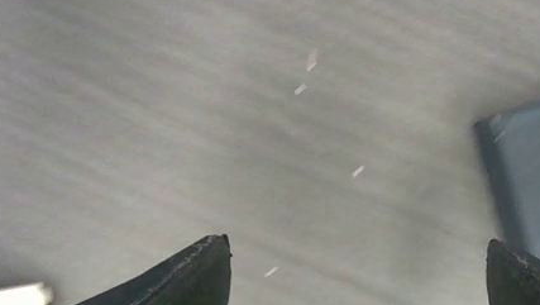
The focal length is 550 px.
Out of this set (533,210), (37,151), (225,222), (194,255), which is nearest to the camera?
(194,255)

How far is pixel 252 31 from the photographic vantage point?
317 millimetres

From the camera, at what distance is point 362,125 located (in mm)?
302

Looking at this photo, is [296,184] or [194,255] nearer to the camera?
[194,255]

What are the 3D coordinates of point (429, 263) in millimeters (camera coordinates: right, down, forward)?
(87, 61, 288)

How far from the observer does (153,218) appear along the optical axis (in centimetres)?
31.4

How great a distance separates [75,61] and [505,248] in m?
0.272

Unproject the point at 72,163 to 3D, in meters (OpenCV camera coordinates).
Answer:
(-0.107, 0.007, 0.324)

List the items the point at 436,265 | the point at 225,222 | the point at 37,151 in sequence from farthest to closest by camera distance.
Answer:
the point at 37,151
the point at 225,222
the point at 436,265

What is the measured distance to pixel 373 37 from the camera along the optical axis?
12.08 inches

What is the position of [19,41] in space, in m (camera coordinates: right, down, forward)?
(-0.137, -0.061, 0.336)

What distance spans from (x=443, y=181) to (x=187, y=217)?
142 mm

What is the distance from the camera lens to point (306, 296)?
0.973 feet

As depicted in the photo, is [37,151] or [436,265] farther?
[37,151]

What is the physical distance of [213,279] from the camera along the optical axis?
0.135 meters

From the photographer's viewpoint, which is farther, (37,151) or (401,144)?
(37,151)

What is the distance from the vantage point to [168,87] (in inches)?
12.63

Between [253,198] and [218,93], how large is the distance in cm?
6.2

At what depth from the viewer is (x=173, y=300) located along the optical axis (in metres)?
0.108

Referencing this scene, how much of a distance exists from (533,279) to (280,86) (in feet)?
0.733

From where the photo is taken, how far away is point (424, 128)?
0.297m

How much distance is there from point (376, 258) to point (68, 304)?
17.0 centimetres

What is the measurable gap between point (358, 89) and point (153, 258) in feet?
0.481
